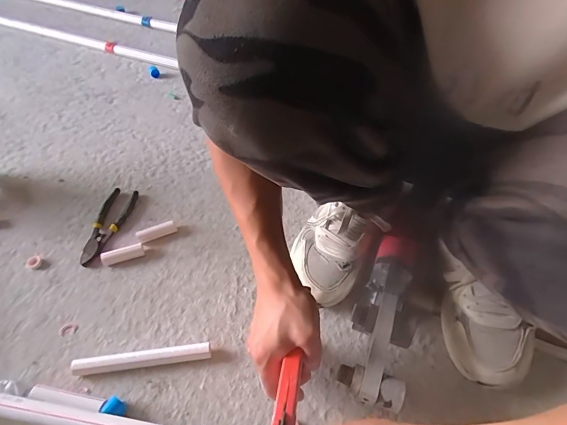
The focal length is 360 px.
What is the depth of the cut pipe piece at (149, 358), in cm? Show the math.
Edge pixels: (70, 368), (210, 350)
True size across the line of sight: about 18.2 cm
Size in pixels = sqrt((210 - 70)^2 + (368 - 350)^2) = 141 px
Distance = focal length * true size / size in pixels = 360 * 18.2 / 141 = 46.5 cm
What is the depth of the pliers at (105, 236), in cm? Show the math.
Edge pixels: (136, 190), (81, 265)
True size across the line of sight: about 15.8 cm
Size in pixels = sqrt((136 - 81)^2 + (265 - 190)^2) = 93 px
Distance = focal length * true size / size in pixels = 360 * 15.8 / 93 = 61.2 cm
